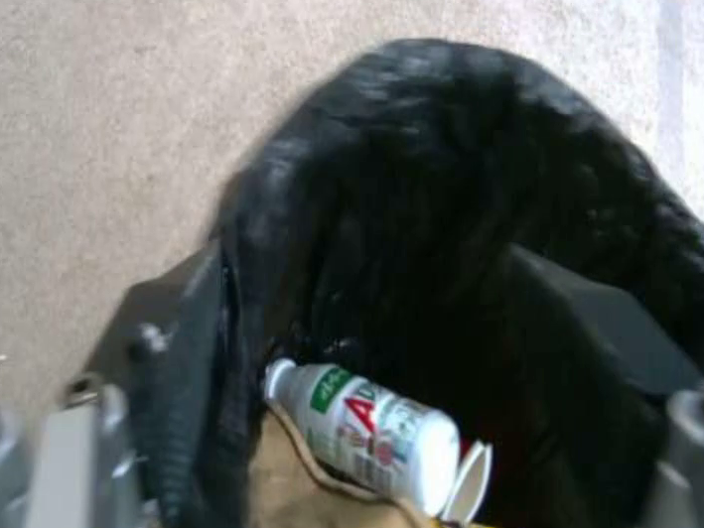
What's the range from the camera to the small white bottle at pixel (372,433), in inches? approx. 11.4 inches
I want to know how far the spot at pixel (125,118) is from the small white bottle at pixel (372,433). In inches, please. approx. 12.7 inches
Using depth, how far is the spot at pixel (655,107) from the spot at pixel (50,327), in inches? approx. 32.6 inches
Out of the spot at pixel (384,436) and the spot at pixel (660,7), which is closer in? the spot at pixel (384,436)
